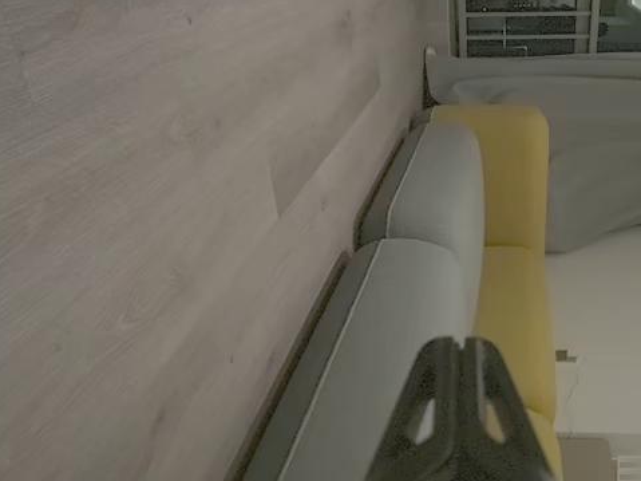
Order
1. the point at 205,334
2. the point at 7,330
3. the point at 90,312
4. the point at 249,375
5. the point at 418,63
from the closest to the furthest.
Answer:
the point at 7,330
the point at 90,312
the point at 205,334
the point at 249,375
the point at 418,63

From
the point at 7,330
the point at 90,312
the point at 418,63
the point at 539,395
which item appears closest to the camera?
the point at 7,330

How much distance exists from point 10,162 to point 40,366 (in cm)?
21.1

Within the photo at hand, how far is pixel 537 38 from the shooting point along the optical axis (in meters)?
3.60

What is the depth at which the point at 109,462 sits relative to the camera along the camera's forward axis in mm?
864

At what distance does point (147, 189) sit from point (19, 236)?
0.24m

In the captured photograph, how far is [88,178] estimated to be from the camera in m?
0.84

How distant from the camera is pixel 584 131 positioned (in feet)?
10.97

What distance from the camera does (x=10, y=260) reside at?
72.7 cm

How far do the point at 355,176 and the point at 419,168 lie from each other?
0.35m

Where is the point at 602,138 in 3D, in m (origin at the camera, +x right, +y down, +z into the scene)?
(1.510, -0.566, 3.349)

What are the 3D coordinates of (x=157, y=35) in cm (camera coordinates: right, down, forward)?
(-21.7, -28.2, 99.2)

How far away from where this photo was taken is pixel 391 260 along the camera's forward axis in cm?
174.5

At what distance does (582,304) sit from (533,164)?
0.72m

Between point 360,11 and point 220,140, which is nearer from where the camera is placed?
point 220,140

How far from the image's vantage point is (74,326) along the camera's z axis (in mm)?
815

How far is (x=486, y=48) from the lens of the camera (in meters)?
3.67

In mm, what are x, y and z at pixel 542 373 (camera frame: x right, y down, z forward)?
(743, 449, 2110)

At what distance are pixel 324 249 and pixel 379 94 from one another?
2.869ft

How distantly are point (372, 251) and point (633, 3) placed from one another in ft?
8.68

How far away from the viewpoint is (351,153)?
2.01 m

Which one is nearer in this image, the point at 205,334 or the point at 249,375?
the point at 205,334

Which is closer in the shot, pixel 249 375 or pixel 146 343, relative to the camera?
pixel 146 343
